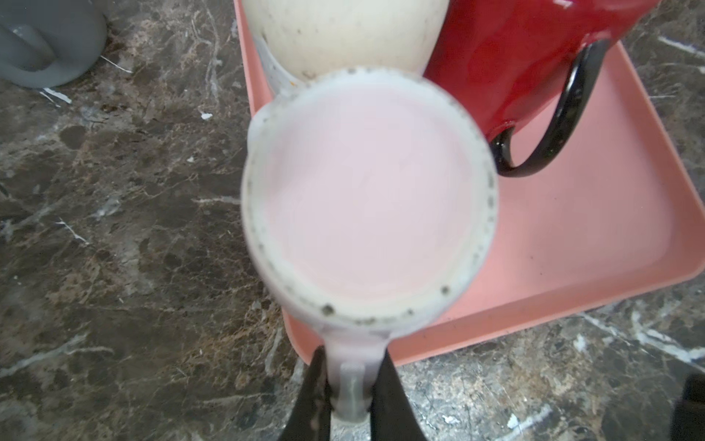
| the point at (513, 405) depth value | 6 in. |
| which nearer the point at (379, 394) or the point at (269, 336) | The point at (379, 394). |
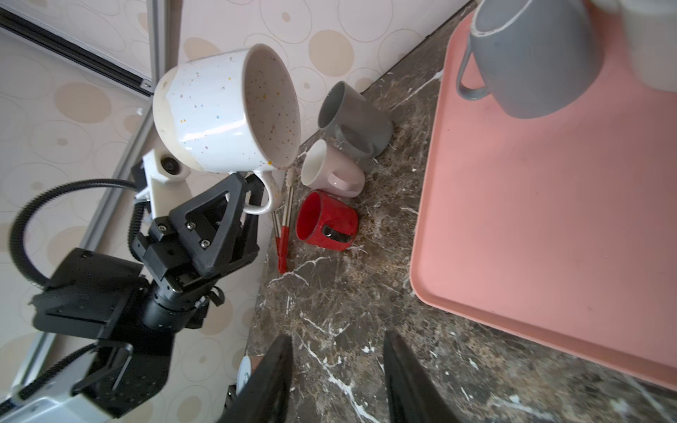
| the point at (534, 368) depth value | 7 in. |
| which nearer the point at (520, 202) or the point at (180, 136) | The point at (180, 136). |
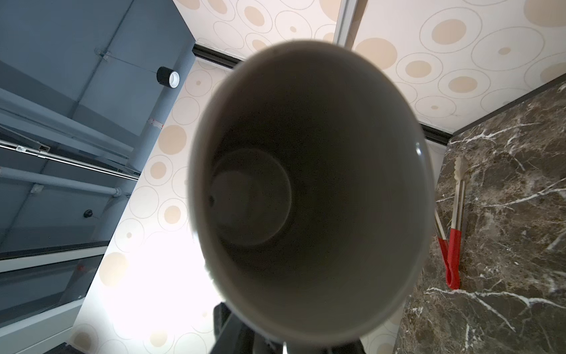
| the point at (450, 12) depth value | 16 in. |
| which nearer the point at (444, 101) or the point at (59, 206) | The point at (444, 101). |
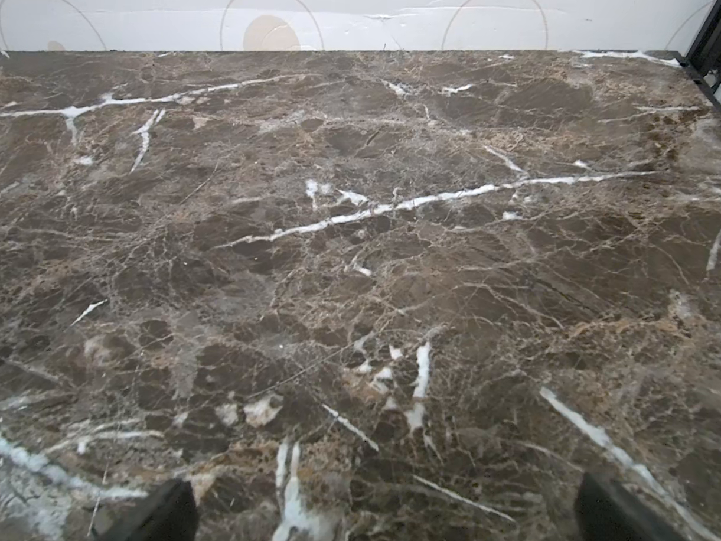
| the point at (434, 463) depth value | 6 in. |
| which nearer the point at (635, 428) or the point at (25, 136) | The point at (635, 428). |
